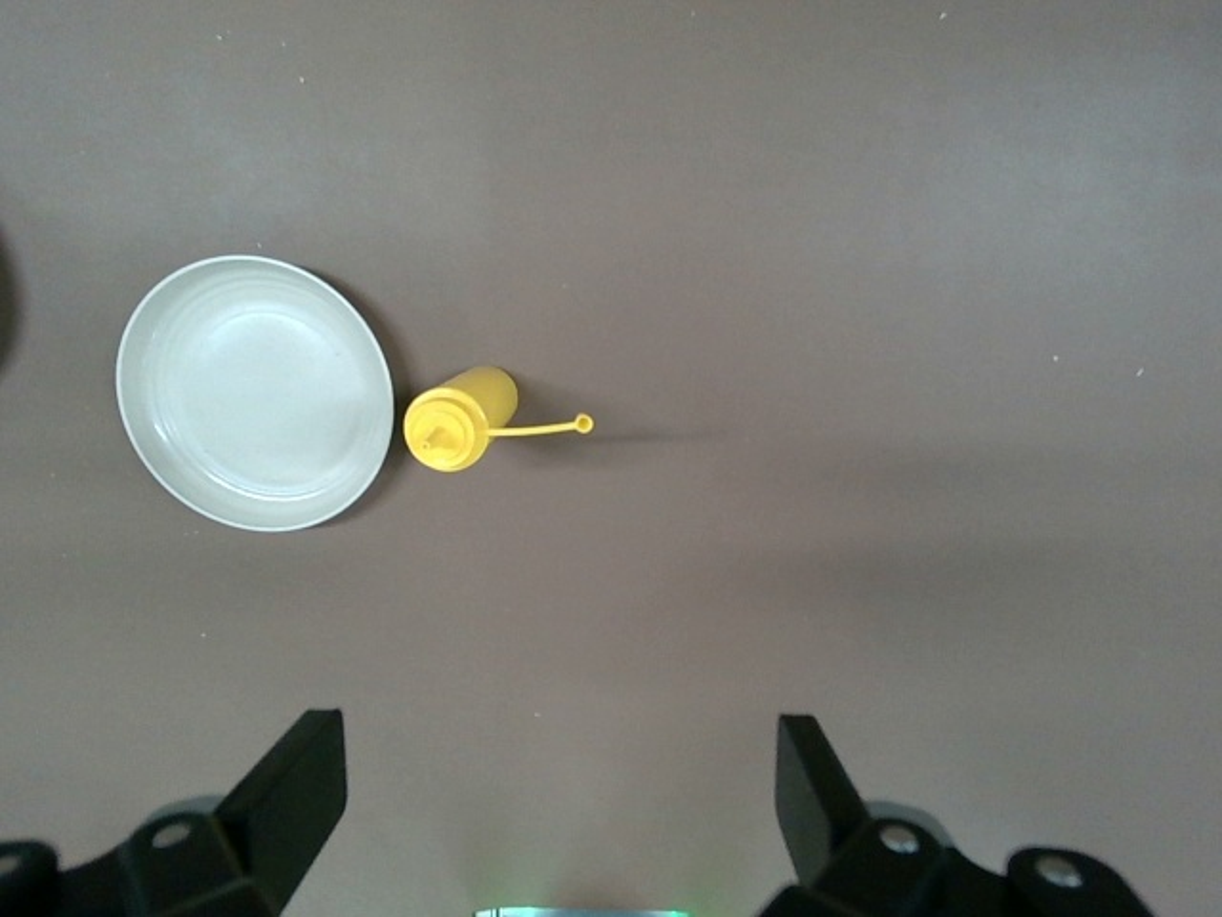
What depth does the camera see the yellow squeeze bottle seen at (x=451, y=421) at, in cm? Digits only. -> 39.9
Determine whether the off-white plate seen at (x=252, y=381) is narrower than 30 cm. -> Yes.
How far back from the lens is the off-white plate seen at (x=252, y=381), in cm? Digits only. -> 53.8
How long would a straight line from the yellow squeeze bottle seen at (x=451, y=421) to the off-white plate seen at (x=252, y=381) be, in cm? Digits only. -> 22.8
